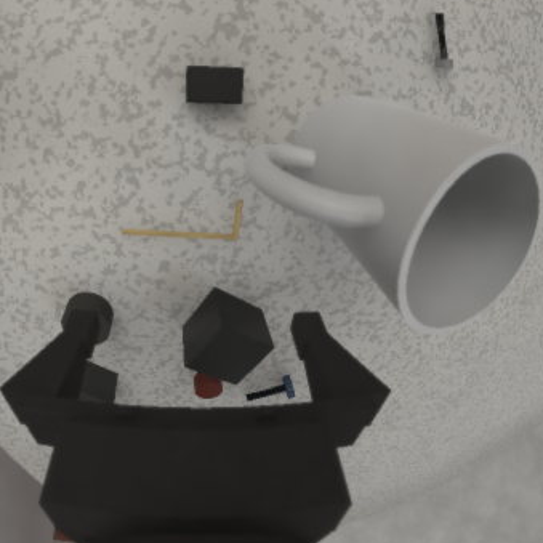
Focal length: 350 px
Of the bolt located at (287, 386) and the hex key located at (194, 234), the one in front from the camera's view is the hex key.
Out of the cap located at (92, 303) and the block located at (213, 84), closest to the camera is the block.
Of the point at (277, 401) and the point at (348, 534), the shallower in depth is the point at (277, 401).
